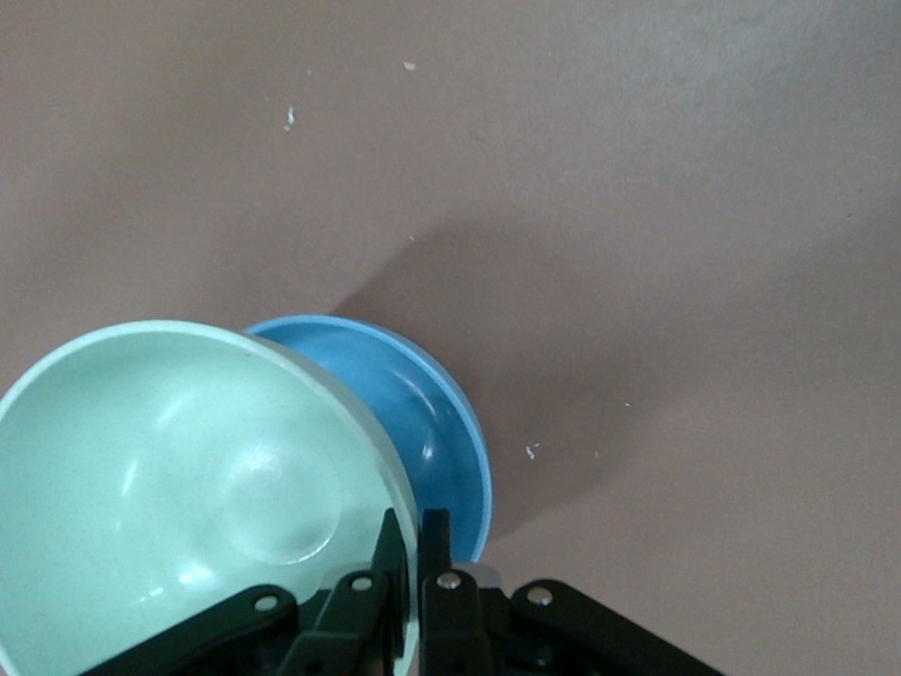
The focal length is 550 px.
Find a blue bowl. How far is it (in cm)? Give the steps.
Location: (424, 424)
Endpoints: (314, 315), (492, 511)
Apparent size = sqrt((492 - 314)^2 + (511 - 315)^2) = 265 px
Actual size ≈ 9.9 cm
Distance = focal length * actual size / apparent size = 550 * 9.9 / 265 = 20.5 cm
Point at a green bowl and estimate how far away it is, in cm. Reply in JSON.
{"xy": [171, 480], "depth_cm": 18.0}
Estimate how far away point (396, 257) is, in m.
0.235
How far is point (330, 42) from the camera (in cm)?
22.5
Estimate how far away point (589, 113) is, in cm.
20.9
